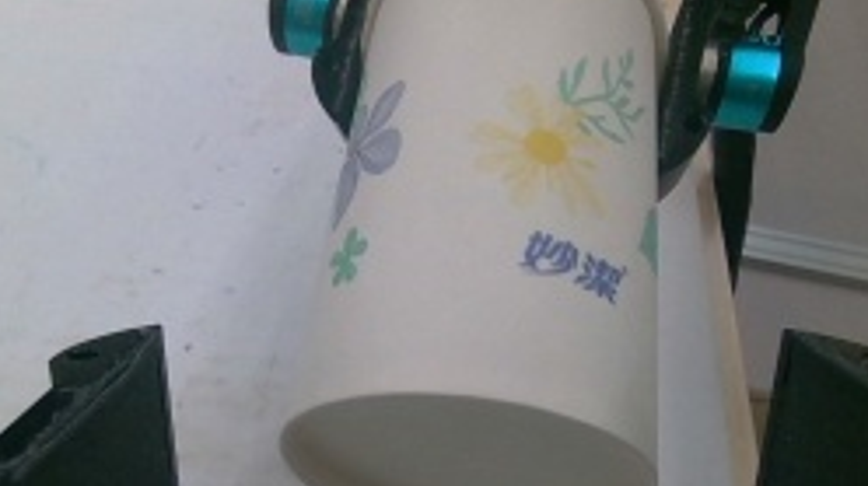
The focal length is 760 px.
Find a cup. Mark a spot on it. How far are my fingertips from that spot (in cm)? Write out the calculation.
Where the fingertips would meet: at (469, 401), depth ≈ 11.2 cm
Cup: at (481, 236), depth ≈ 9.7 cm
Ahead = object depth - fingertip depth = 9.7 - 11.2 = -1.5 cm
Right of the fingertips ≈ 0.0 cm
Down from the fingertips ≈ -2.2 cm
Total distance = √(ahead² + right² + down²) = √((-1.5)² + 0.0² + (-2.2)²) = 2.7 cm
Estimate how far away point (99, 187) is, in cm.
34.5
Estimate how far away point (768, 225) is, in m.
1.173
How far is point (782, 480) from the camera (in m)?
0.101
